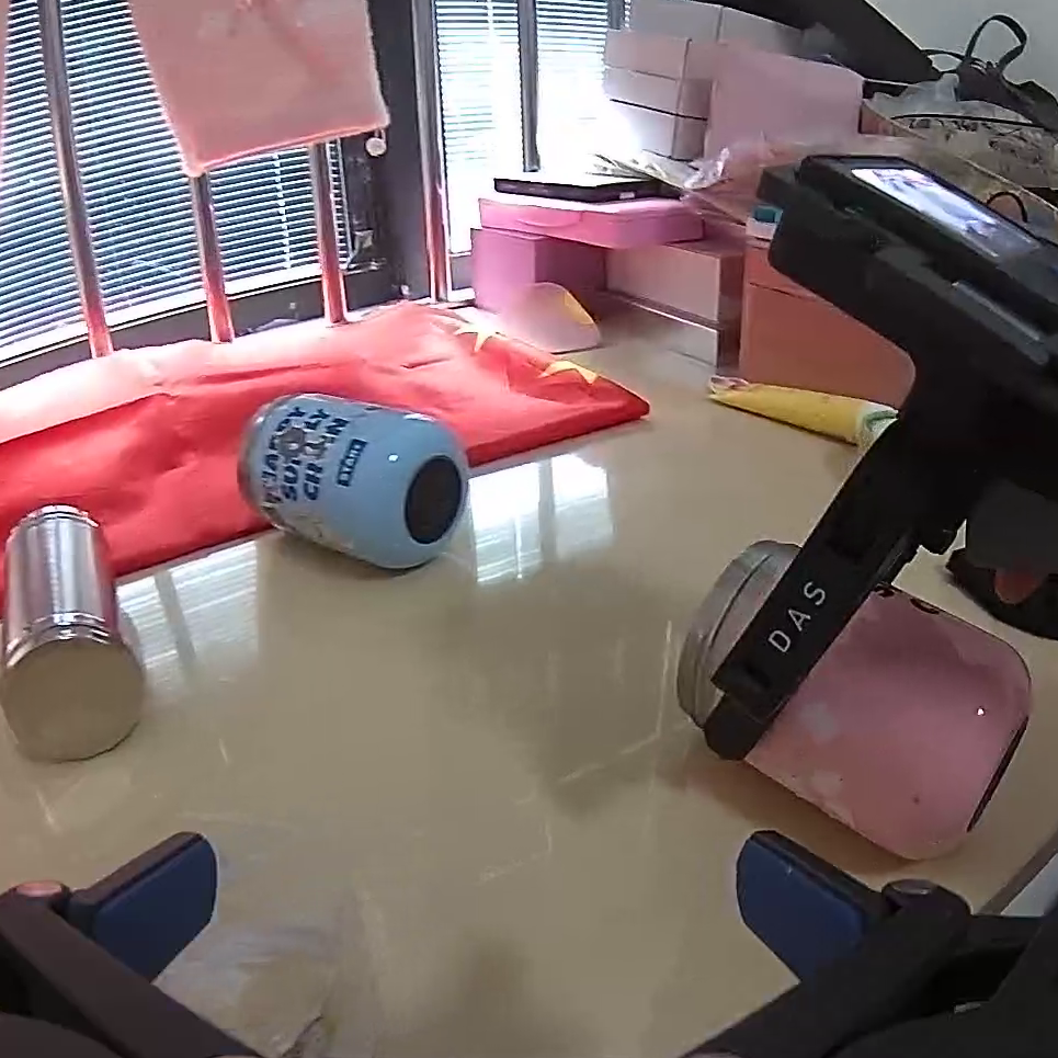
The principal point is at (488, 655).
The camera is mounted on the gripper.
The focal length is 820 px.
- Tell me the coordinates of the blue cup in the camera's frame of reference, where the axes are x right, y down, z forward, in cm.
= (-5.1, -7.8, 39.6)
